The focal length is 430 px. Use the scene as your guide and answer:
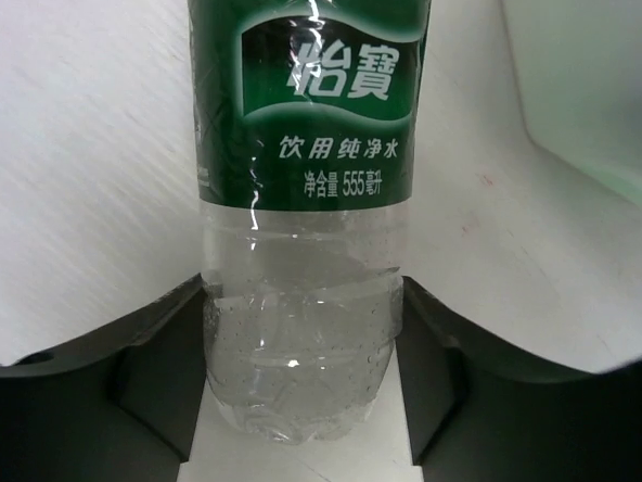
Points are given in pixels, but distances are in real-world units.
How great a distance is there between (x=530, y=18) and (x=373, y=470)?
7.61 inches

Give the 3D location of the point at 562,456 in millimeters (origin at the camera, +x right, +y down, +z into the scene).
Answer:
(29, 26, 50)

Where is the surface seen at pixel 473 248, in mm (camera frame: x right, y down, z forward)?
(64, 3, 178)

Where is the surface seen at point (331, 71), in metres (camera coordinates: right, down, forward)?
(0.002, -0.039, 0.096)

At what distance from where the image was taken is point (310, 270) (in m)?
0.11

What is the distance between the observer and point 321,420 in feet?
0.41

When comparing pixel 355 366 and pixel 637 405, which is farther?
pixel 355 366

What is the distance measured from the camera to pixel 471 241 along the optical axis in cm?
17.7

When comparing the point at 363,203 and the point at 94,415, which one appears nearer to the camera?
the point at 94,415

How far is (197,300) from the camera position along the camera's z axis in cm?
12.2

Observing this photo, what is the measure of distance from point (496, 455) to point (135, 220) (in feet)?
0.47

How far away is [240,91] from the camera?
9.9 centimetres

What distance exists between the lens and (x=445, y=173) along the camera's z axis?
17.0cm

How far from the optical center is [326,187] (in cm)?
10.5

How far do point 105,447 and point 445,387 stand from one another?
63 mm

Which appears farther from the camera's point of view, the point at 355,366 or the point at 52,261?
the point at 52,261

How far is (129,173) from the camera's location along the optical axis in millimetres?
156

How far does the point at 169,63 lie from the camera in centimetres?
15.0

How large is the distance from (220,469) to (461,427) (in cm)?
14.7

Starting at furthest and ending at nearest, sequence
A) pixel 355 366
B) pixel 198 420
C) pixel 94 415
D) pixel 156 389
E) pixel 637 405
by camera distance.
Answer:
pixel 198 420 > pixel 355 366 > pixel 156 389 > pixel 94 415 > pixel 637 405

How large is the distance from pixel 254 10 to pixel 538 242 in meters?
0.15

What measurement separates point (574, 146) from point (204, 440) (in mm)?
182

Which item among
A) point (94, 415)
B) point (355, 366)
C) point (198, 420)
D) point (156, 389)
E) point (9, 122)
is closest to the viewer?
point (94, 415)
